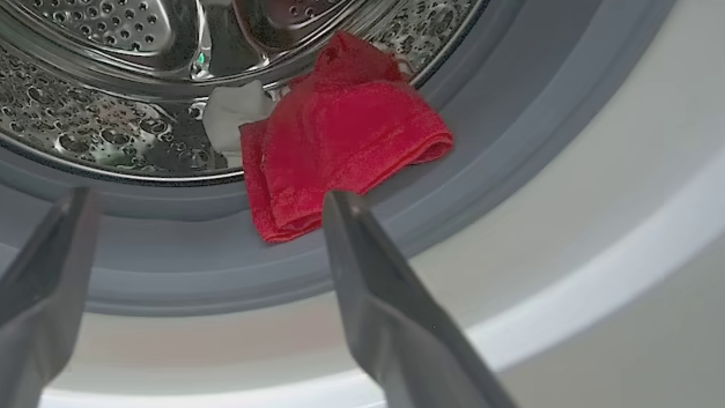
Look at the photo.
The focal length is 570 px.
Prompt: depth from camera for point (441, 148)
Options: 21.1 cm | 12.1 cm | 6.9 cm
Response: 21.1 cm

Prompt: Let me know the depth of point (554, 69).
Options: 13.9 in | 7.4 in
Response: 7.4 in

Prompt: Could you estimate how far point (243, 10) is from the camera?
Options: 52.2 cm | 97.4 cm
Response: 52.2 cm

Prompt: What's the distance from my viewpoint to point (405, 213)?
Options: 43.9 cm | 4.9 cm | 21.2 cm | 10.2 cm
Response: 21.2 cm

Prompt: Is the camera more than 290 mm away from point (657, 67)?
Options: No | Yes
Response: No

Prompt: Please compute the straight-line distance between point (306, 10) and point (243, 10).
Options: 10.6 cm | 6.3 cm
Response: 6.3 cm

